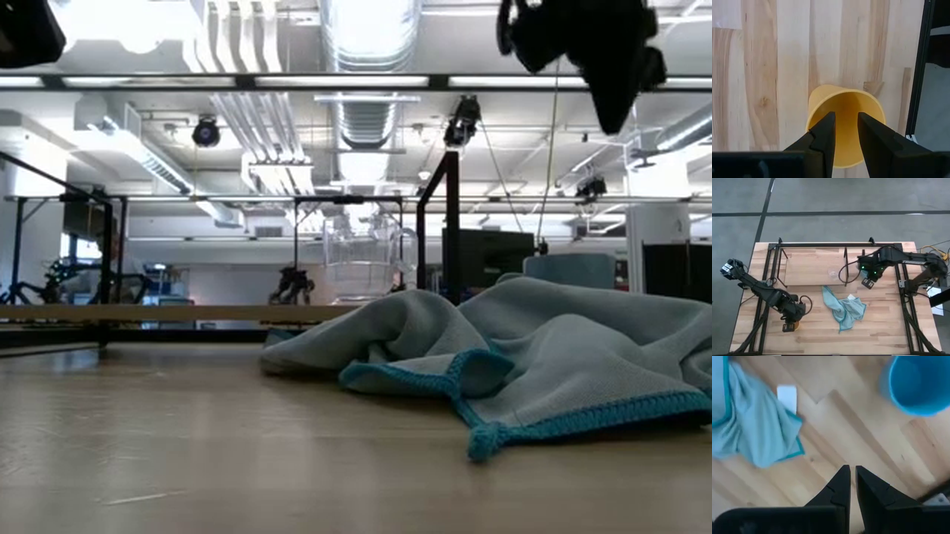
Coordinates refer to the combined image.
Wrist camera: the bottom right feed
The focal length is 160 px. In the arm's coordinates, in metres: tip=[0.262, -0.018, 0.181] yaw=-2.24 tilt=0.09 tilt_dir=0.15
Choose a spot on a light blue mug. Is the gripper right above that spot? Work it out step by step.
Light blue mug: at (926, 383)
Spot straight below the gripper: (854, 423)
Offset right in the picture ≈ 0.111 m
Offset up in the picture ≈ 0.067 m
Picture right, in the arm's axes = (cos(yaw), sin(yaw)) = (cos(-2.24), sin(-2.24)) = (-0.620, -0.784)
Picture up, in the arm's axes = (-sin(yaw), cos(yaw)) = (0.784, -0.620)
Move = offset right · picture right + offset up · picture up = 0.111 · (-0.620, -0.784) + 0.067 · (0.784, -0.620) = (-0.016, -0.129) m
New position = tip + move = (0.262, -0.018) + (-0.016, -0.129) = (0.246, -0.147) m
Length of the move = √((-0.016)² + (-0.129)²) = 0.130 m
Lined up (within 0.02 m)? 0.130 ≥ 0.02, so no
